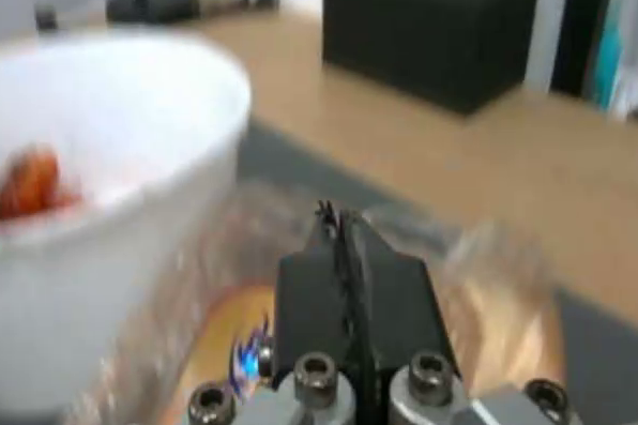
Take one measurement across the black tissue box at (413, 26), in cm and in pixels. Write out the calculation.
Actual size ≈ 23.3 cm
Edge pixels: (323, 13), (529, 43)
Size in pixels = sqrt((529 - 323)^2 + (43 - 13)^2) = 208 px
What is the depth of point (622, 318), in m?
0.32
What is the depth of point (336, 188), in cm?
43.0
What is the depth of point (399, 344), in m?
0.10
